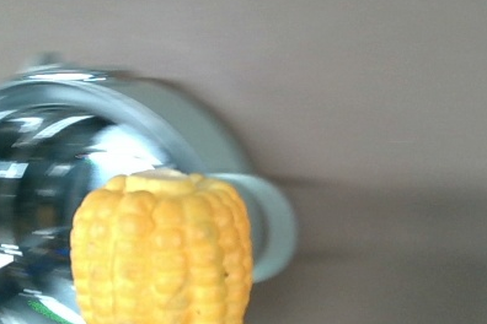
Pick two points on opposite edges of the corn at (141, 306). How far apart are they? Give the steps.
True size ≈ 4.5 cm
Edge pixels: (79, 306), (245, 306)
Apparent size = 245 − 79 = 166 px
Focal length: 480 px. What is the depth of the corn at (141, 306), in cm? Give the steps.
Depth = focal length × true size ÷ apparent size = 480 × 4.5 ÷ 166 = 13.0 cm
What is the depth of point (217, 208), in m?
0.13
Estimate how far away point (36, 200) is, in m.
0.40
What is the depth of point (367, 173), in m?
0.39
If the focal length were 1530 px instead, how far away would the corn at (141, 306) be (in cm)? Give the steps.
Depth = focal length × true size ÷ apparent size = 1530 × 4.5 ÷ 166 = 41.5 cm
